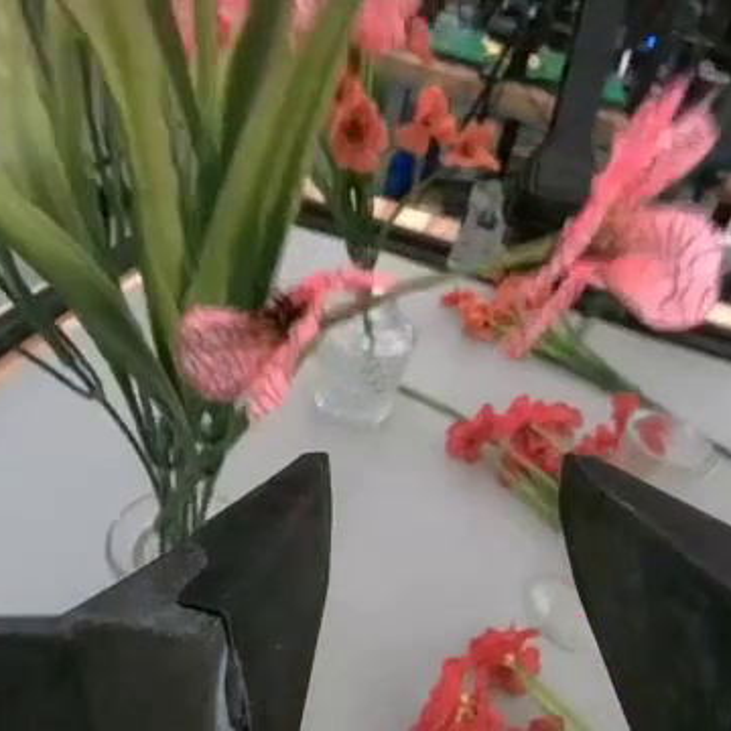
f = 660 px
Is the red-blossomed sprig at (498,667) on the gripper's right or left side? right
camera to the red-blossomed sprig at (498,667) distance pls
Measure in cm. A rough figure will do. 37
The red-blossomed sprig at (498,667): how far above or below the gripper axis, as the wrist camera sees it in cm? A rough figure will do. down by 23
